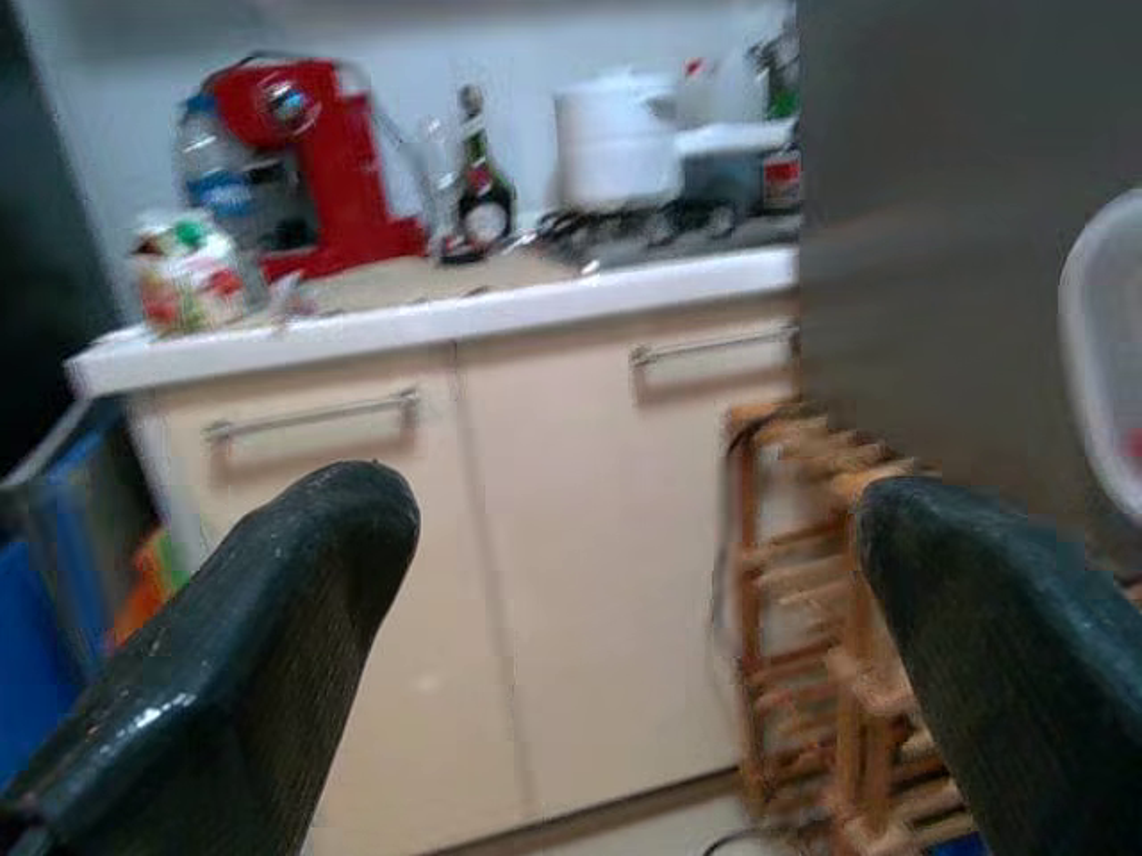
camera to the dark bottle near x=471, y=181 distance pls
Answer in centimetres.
I'd estimate 103 centimetres.
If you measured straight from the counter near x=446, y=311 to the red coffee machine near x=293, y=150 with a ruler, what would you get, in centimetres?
About 38 centimetres apart.
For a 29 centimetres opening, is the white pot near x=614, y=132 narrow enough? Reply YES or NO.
YES.
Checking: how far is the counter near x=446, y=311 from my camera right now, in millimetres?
Roughly 691 millimetres from the viewpoint.
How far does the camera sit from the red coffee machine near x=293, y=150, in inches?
Approximately 35 inches.
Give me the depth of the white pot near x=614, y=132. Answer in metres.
I'd say 0.95 metres.
